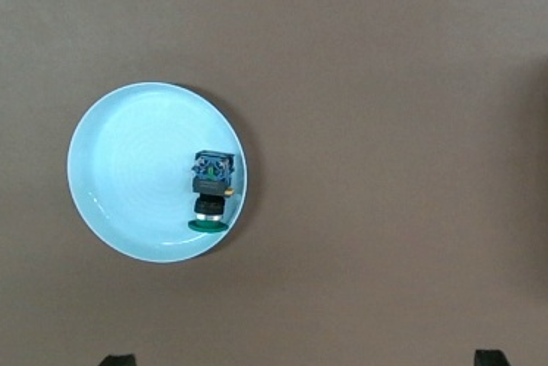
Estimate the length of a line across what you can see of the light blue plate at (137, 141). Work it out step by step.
Actual size ≈ 18.3 cm
Opposite edges: (157, 83), (157, 260)
Size in pixels = 260 − 83 = 177 px
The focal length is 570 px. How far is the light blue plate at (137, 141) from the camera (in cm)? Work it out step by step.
Distance = focal length × actual size / size in pixels = 570 × 18.3 / 177 = 58.9 cm
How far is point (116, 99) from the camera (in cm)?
56.9
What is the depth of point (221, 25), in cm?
56.2
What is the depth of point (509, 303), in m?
0.58
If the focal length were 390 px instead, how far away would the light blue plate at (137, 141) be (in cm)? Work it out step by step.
Distance = focal length × actual size / size in pixels = 390 × 18.3 / 177 = 40.3 cm
